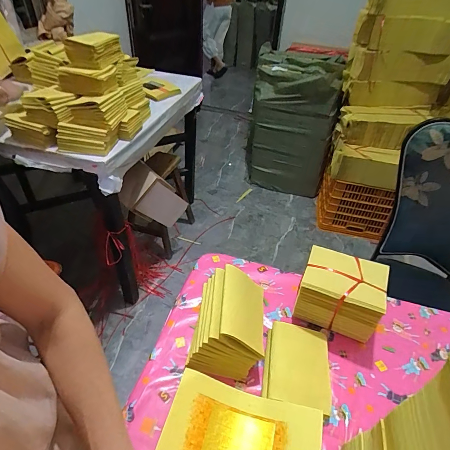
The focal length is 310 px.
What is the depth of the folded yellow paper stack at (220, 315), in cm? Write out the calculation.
Edges: (235, 266), (210, 375)
Physical span ≈ 22.8 cm
Span in pixels = √((235 − 210)² + (375 − 266)²) = 112 px
Depth = focal length × physical span ÷ span in pixels = 310 × 22.8 ÷ 112 = 63.1 cm
